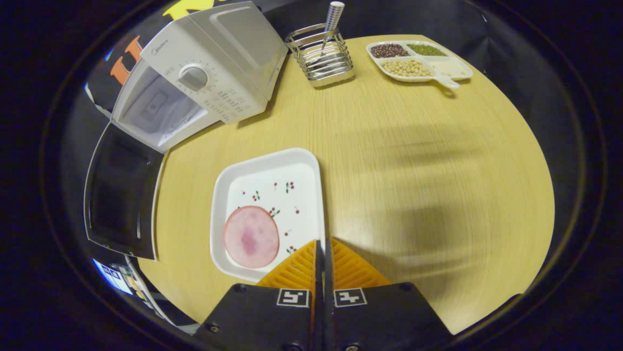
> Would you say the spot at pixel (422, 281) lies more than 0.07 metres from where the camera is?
yep
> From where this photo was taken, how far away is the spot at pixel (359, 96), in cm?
approximately 20.0 centimetres
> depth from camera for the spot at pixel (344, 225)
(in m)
approximately 0.148 metres
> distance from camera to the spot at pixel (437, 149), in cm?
approximately 13.7 centimetres
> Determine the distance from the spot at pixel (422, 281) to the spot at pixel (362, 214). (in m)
approximately 0.094 metres
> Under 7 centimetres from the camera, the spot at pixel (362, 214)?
nope
